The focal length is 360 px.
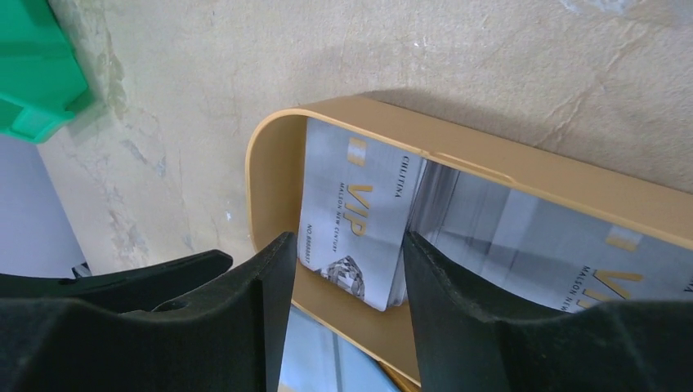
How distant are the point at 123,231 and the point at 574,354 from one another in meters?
0.47

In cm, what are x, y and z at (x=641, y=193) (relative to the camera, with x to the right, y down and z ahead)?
(8.3, -0.2, 10.1)

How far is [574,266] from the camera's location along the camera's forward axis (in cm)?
12.6

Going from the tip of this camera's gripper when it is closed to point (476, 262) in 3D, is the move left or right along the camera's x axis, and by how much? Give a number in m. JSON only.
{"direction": "right", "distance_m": 0.052}

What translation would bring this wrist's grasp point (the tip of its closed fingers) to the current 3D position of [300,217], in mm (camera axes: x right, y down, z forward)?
(-26, -7, 33)

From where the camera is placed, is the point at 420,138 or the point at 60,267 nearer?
the point at 420,138

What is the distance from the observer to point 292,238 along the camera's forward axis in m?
0.14

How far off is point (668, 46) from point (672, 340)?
0.350 feet

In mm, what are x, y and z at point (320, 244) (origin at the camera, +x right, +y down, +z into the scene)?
(-16, 21, 180)

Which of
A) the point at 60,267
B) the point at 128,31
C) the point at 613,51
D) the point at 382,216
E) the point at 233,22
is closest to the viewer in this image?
the point at 613,51

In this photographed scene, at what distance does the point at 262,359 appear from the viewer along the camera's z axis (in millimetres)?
94

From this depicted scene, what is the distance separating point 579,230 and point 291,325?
19.3 cm

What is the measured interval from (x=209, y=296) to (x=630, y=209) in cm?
10.7

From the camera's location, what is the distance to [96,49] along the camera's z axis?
0.931 feet

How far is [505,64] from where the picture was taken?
0.12 metres

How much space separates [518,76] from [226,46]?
155mm

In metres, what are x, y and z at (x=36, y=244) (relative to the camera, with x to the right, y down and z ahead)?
(-0.492, 0.066, 0.545)

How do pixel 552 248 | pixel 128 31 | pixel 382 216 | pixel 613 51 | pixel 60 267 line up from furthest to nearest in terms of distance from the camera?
pixel 60 267 > pixel 128 31 > pixel 382 216 > pixel 552 248 > pixel 613 51

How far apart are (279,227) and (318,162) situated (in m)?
0.04

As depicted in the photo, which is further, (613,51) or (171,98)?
(171,98)

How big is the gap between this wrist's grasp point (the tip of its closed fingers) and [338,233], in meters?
0.02

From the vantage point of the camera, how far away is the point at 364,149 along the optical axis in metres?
0.14

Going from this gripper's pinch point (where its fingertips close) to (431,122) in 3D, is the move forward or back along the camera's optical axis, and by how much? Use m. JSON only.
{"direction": "back", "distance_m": 0.018}

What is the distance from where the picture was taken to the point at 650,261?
4.42 inches

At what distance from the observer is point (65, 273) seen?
587 mm

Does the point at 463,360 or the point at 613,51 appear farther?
the point at 613,51

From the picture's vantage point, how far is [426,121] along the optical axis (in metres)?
0.13
